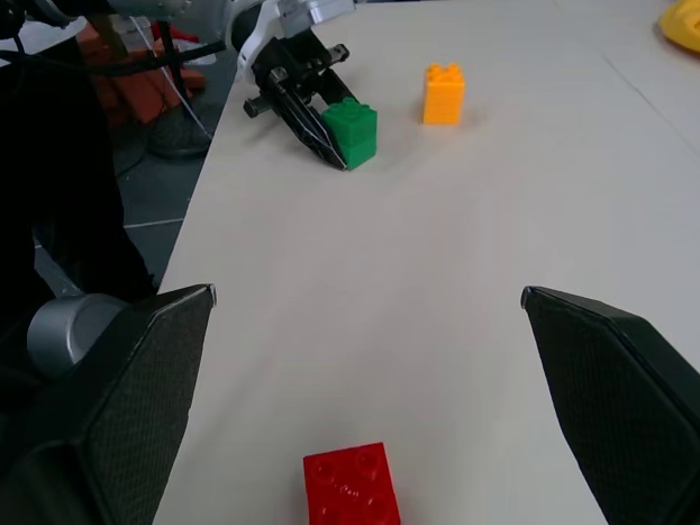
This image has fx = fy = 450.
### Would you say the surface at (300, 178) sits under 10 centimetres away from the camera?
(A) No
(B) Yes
(A)

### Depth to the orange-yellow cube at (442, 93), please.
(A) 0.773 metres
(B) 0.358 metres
(B)

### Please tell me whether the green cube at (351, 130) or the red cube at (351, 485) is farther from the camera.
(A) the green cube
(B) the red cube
(A)

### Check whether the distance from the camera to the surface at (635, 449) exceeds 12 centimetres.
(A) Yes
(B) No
(B)

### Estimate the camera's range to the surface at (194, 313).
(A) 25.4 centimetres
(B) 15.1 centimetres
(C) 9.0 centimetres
(C)

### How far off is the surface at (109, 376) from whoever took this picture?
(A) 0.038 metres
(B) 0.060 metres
(B)

